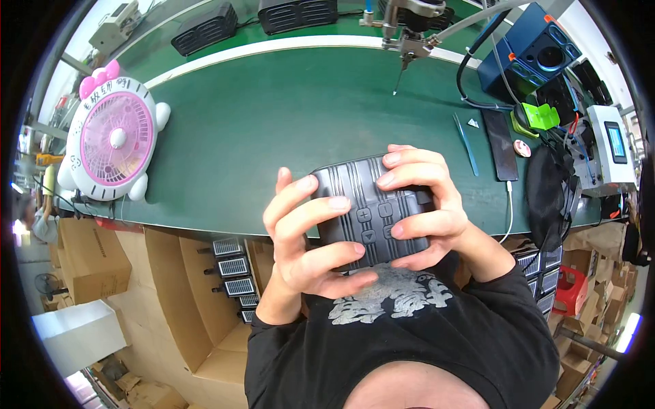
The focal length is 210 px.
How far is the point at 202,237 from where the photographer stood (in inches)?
31.30

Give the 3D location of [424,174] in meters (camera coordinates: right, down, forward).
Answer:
(0.064, -0.022, 0.140)

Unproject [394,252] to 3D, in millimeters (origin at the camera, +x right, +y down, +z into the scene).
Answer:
(46, 37, 157)

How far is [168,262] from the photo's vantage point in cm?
55.6

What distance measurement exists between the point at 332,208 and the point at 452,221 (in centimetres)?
8.6

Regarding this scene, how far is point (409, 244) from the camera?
156 millimetres

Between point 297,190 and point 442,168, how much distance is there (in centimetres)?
10.8

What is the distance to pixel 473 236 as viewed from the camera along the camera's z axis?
236 mm

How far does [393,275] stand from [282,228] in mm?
310

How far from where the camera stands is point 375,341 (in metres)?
0.20

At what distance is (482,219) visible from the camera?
1.083ft

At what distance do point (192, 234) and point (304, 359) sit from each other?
2.573 feet

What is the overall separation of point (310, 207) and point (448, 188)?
0.10 metres

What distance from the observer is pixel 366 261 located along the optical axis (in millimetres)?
159

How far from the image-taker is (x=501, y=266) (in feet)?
0.79

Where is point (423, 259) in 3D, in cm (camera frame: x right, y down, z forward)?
(7.6, 4.7, 16.6)

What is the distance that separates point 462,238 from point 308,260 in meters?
0.20

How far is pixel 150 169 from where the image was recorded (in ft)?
1.15
